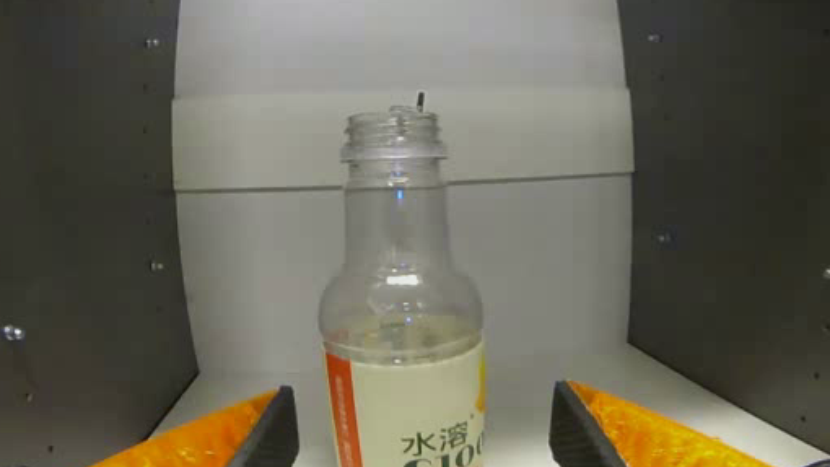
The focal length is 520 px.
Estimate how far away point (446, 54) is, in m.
0.37
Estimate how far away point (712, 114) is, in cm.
28.8
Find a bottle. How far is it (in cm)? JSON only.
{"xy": [402, 316], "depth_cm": 16.7}
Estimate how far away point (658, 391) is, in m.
0.30
